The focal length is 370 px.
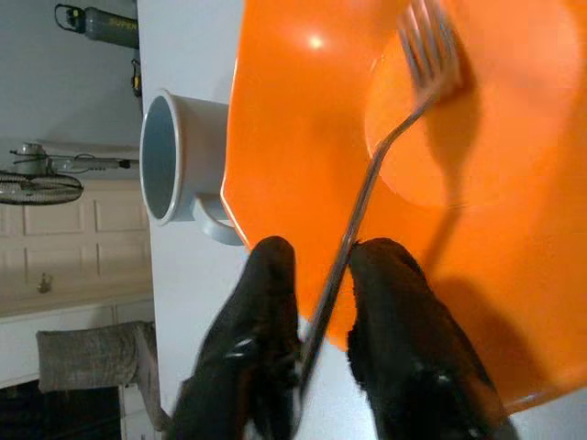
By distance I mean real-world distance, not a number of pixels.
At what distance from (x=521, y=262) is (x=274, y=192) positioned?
4.63 inches

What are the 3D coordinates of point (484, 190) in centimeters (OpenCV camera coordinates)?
(7.1, -1.0, 13.7)

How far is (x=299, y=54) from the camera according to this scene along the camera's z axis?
18.6cm

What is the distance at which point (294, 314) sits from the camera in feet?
0.254

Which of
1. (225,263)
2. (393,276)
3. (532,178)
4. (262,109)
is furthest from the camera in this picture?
(225,263)

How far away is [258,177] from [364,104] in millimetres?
66

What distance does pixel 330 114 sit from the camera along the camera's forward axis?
195mm

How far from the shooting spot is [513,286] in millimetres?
100

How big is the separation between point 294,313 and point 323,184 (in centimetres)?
12.1

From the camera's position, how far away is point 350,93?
0.626ft

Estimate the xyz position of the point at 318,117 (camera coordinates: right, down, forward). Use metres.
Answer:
(0.013, -0.052, 0.197)

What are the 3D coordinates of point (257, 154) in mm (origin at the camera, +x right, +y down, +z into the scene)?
(-19, -32, 194)

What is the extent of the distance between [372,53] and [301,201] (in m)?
0.080

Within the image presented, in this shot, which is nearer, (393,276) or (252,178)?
(393,276)

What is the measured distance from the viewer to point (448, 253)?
0.134m

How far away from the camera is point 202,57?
14.18 inches

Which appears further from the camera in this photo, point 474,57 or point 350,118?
point 350,118

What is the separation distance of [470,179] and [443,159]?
0.047 feet

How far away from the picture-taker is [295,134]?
198mm

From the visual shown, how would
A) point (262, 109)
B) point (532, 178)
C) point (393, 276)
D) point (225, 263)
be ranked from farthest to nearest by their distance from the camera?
point (225, 263) > point (262, 109) > point (532, 178) > point (393, 276)

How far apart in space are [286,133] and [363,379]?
5.85 inches

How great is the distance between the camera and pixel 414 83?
6.29 inches

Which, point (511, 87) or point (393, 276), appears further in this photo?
point (511, 87)
